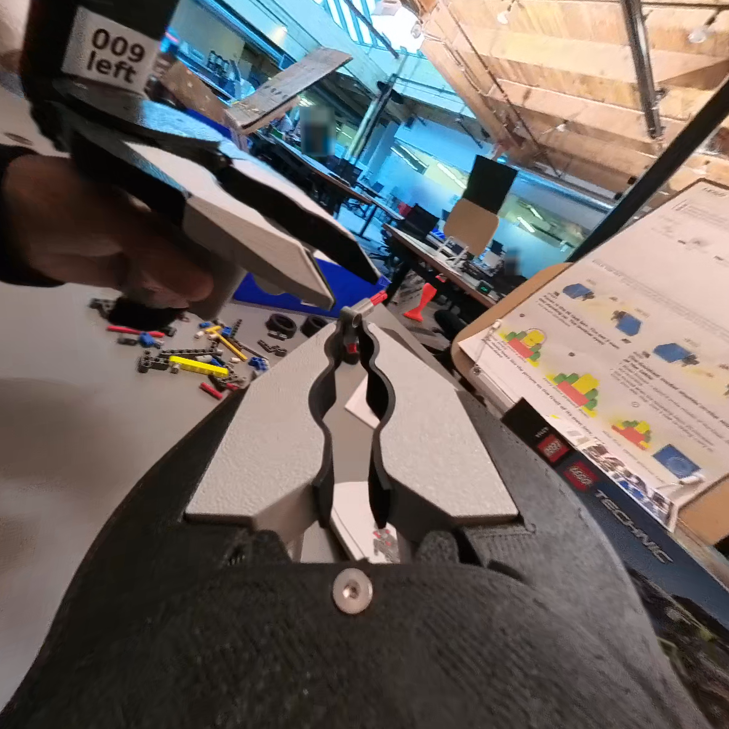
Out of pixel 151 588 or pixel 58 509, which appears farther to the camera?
pixel 58 509

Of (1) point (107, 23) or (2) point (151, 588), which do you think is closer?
(2) point (151, 588)

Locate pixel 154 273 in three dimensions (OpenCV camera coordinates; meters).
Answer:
(-0.097, -0.043, 0.151)

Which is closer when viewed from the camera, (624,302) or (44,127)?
(44,127)

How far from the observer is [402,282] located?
2901 millimetres

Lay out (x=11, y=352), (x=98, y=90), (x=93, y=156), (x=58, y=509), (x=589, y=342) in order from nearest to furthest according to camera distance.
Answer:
(x=93, y=156) < (x=98, y=90) < (x=58, y=509) < (x=11, y=352) < (x=589, y=342)

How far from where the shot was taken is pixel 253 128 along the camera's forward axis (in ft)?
3.542

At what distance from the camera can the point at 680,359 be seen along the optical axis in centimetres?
40.5

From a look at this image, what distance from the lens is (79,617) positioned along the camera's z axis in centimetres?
4.9

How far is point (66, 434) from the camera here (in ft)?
0.727

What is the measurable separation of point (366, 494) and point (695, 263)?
1.671 ft

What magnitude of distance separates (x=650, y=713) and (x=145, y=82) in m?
0.271

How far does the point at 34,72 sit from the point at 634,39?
4.664 meters

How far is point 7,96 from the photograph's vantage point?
0.621 m

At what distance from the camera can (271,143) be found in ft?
11.378

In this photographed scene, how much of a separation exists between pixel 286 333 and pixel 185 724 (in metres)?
0.453

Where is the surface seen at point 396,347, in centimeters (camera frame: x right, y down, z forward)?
(1.0, -0.6, 11.4)

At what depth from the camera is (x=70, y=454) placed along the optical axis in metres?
0.213

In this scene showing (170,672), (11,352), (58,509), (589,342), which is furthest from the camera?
(589,342)

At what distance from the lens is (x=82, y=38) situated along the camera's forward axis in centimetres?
13.6

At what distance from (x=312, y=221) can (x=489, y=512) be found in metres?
0.153

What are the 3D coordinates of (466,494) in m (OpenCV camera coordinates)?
(0.020, 0.025, 0.069)

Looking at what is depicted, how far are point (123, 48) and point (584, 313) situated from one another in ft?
1.723
